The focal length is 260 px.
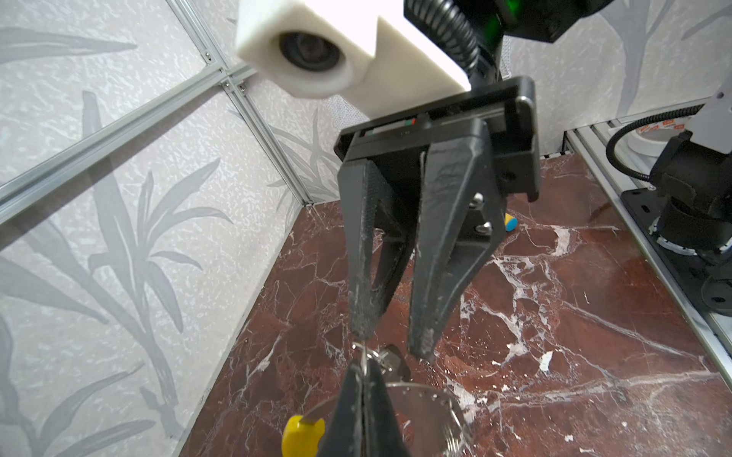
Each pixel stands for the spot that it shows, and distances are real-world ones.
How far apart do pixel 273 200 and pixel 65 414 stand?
0.536m

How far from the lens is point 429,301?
0.098m

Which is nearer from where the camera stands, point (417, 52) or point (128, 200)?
point (417, 52)

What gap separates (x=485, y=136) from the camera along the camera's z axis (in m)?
0.104

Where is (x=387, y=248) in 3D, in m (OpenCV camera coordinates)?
(0.014, 0.012, 0.156)

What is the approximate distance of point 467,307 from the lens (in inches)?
16.01

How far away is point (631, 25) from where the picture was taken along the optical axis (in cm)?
45.0

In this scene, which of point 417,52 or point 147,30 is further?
point 147,30

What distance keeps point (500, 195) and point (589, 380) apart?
0.313 m

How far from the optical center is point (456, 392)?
0.339 meters

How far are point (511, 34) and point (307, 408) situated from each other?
480 mm

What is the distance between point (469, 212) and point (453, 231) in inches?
0.95

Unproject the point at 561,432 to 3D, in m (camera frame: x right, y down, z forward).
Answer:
(0.214, 0.208, 0.278)

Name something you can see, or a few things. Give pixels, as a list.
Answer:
- keyring (435, 399)

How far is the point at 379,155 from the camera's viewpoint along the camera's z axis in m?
0.125

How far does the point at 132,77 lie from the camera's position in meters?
0.470

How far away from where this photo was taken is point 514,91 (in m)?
0.099

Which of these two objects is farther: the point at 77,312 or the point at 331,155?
the point at 331,155
